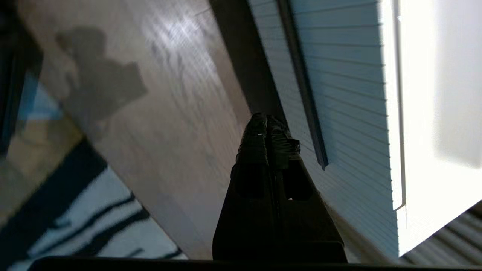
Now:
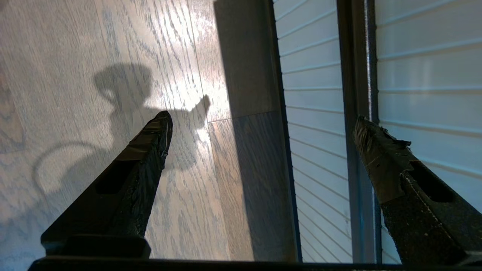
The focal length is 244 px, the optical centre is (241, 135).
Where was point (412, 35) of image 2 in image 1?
out of view
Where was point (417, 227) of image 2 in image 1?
on the gripper
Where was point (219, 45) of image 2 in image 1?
out of view
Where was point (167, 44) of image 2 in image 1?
out of view
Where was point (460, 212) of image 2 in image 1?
on the gripper
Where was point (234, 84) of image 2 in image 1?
out of view
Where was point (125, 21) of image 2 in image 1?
out of view
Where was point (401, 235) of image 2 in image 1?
on the gripper
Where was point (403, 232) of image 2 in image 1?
on the gripper
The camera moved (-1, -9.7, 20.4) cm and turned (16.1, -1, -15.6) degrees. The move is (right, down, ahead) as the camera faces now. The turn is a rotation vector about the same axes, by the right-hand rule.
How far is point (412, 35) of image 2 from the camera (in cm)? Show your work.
Same point in image 1: out of view, so can't triangulate
Depth by eye ≈ 14.6 cm
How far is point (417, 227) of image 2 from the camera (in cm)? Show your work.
Same point in image 1: it moves with the camera, so can't triangulate
Depth by eye ≈ 7.6 cm
